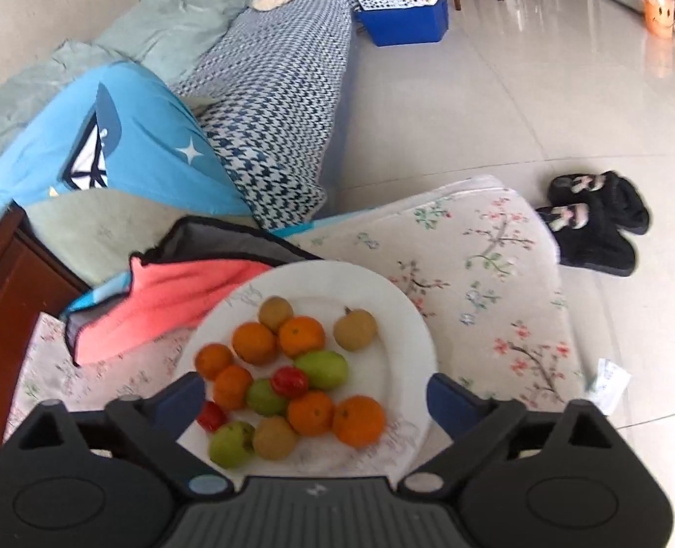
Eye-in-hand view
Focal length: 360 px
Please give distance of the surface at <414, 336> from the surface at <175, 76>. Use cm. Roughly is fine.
about 100 centimeters

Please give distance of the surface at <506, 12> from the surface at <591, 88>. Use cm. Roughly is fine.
about 95 centimeters

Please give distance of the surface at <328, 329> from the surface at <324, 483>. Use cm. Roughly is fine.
about 21 centimeters

